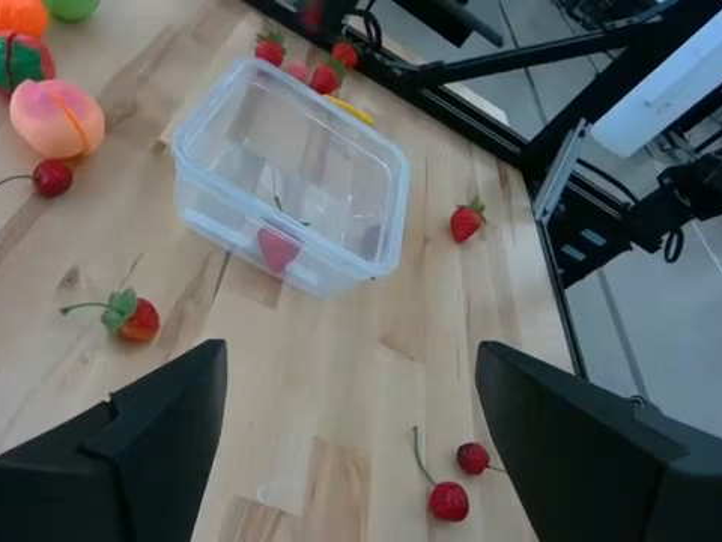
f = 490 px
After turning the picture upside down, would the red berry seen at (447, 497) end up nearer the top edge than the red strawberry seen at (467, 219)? yes
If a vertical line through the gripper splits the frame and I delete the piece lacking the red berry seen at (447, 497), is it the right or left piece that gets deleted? left
